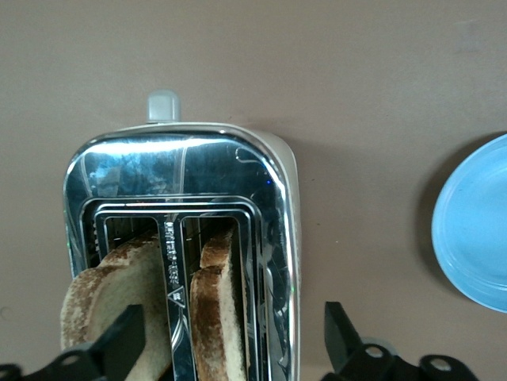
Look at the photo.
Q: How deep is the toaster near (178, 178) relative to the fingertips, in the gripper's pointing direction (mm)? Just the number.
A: 25
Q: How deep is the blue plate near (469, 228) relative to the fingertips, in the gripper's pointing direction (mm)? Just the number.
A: 169
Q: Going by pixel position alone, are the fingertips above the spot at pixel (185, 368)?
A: yes
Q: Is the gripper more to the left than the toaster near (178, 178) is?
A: no
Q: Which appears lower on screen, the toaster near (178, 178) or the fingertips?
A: the fingertips
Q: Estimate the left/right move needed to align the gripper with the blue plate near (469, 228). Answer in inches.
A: right: 9.5
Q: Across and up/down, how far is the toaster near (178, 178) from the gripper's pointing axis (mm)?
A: left: 36; up: 69
